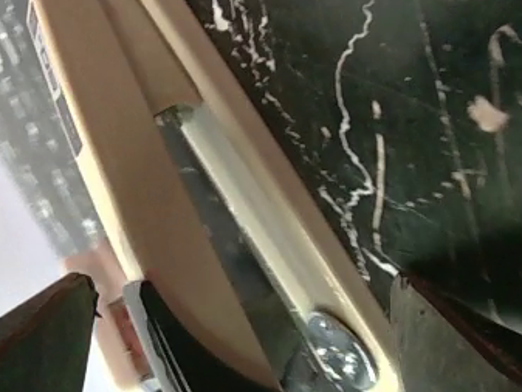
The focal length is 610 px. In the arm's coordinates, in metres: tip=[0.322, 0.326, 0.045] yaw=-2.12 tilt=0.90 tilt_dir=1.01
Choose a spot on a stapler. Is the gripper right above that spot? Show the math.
Stapler: at (133, 70)
Going straight down, the gripper lands at: (245, 291)
Offset right in the image ≈ -0.058 m
Offset up in the image ≈ 0.029 m
Image right, in the arm's axes = (cos(yaw), sin(yaw)) = (cos(-2.12), sin(-2.12)) = (-0.522, -0.853)
Image up, in the arm's axes = (-sin(yaw), cos(yaw)) = (0.853, -0.522)
Move = offset right × image right + offset up × image up = -0.058 × (-0.522, -0.853) + 0.029 × (0.853, -0.522) = (0.055, 0.034) m
New position = tip + move = (0.322, 0.326) + (0.055, 0.034) = (0.377, 0.360) m
Length of the move = √(0.055² + 0.034²) = 0.065 m
Lined up (within 0.02 m)? 0.065 ≥ 0.02, so no
